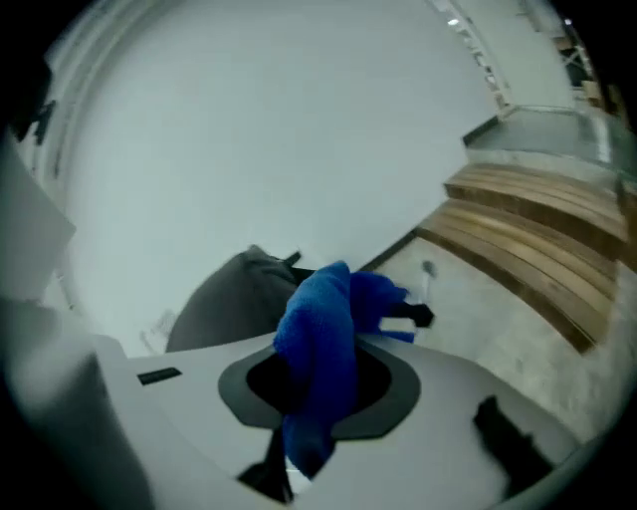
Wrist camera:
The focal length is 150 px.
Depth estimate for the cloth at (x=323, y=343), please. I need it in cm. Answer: 6.9 cm
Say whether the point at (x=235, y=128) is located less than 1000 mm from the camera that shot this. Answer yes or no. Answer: Yes
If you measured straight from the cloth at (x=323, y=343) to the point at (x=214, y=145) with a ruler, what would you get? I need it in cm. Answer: 84.8 cm
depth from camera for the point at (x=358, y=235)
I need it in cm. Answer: 81.1 cm
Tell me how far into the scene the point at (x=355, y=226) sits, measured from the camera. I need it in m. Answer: 0.785 m
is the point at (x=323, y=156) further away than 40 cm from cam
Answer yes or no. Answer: Yes
